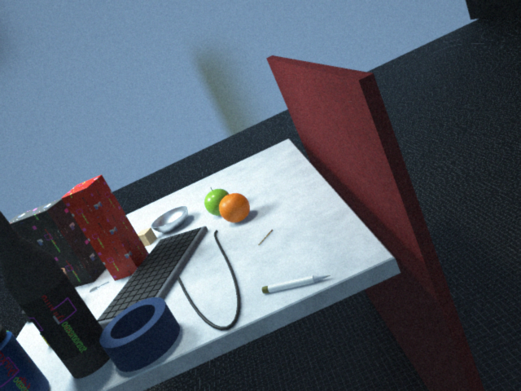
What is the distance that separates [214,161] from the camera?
14.913 feet

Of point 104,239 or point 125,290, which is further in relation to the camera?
point 104,239

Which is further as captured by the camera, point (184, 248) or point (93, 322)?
point (184, 248)

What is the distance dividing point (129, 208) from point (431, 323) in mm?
3834

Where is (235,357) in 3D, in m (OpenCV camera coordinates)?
(-0.091, 0.592, 1.705)

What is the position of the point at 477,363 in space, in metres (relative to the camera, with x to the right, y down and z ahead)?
(0.580, 0.449, 1.243)

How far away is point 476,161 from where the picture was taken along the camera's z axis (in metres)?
2.252

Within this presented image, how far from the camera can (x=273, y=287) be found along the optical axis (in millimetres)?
706

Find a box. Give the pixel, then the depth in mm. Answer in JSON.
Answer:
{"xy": [106, 226], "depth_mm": 973}

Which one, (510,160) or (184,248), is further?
(510,160)

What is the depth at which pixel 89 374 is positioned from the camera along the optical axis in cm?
72.5

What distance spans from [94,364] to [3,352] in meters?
0.129

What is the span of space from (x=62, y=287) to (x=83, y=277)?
0.399m

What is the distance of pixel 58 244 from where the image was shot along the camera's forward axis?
41.36 inches

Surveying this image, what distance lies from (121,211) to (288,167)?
17.32 inches

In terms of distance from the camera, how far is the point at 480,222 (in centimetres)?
179.7

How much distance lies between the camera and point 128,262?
39.53 inches

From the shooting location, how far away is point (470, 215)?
186.9 cm
